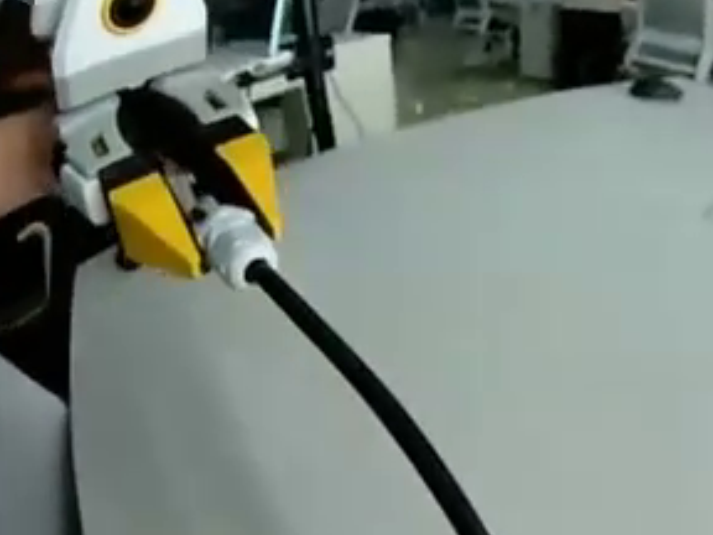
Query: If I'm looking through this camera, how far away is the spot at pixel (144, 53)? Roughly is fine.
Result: 22 cm
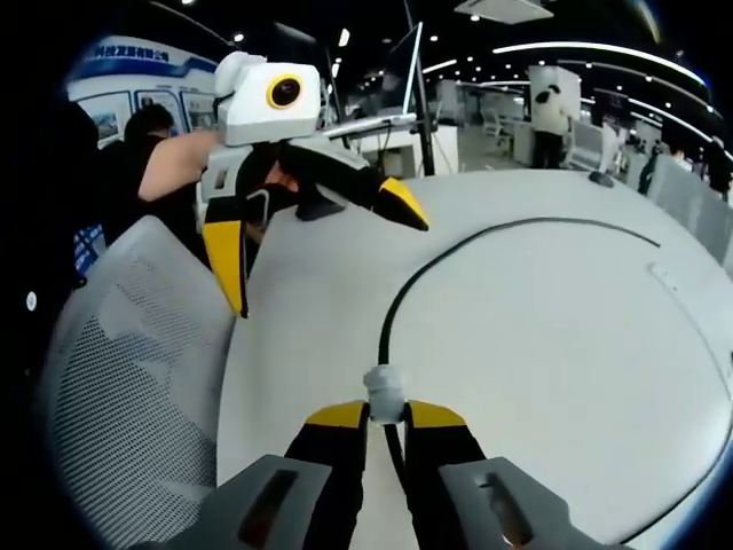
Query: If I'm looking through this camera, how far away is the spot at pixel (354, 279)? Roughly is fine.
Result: 27 cm
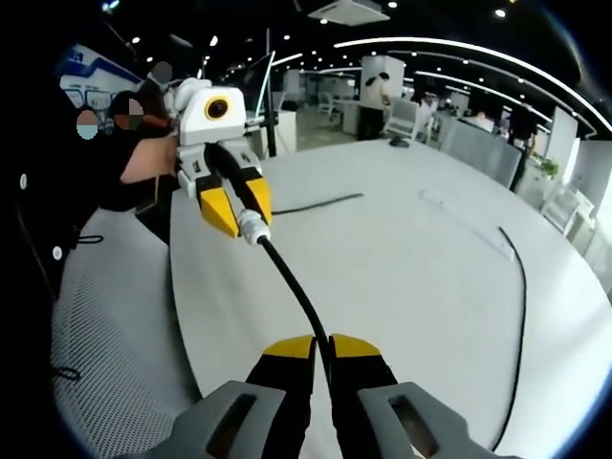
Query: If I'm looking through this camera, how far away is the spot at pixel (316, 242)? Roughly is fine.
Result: 34 cm
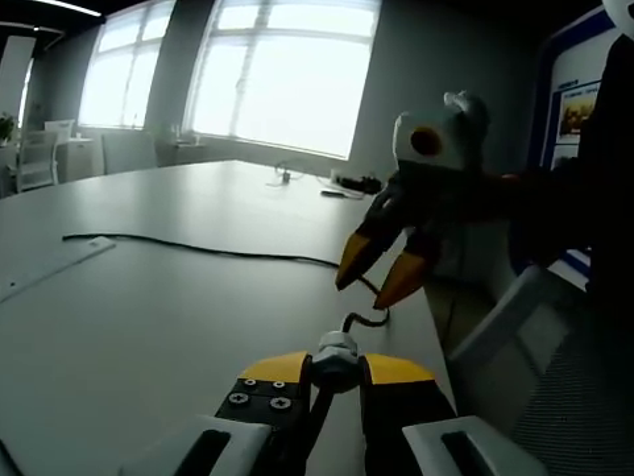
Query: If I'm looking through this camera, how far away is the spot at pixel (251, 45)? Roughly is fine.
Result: 225 cm
